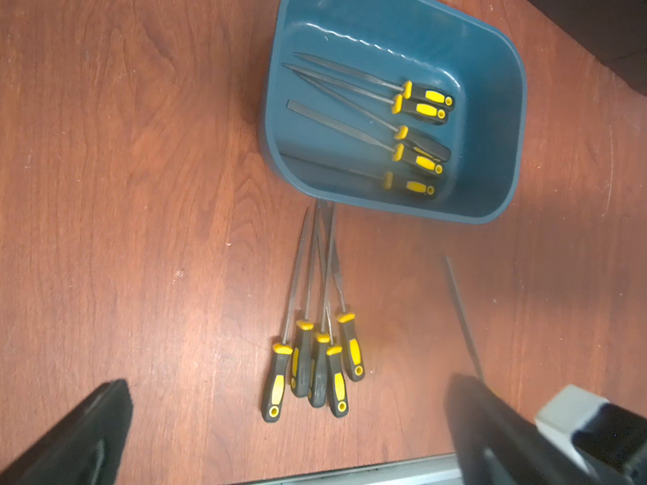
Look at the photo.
Question: What forward distance along the approach axis separates the fingertips from the shallow teal-blue plastic storage box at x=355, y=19?
Answer: 28.7 cm

Question: Does the hand's line of travel pass the shallow teal-blue plastic storage box at a distance of 4 cm or less?
Answer: No

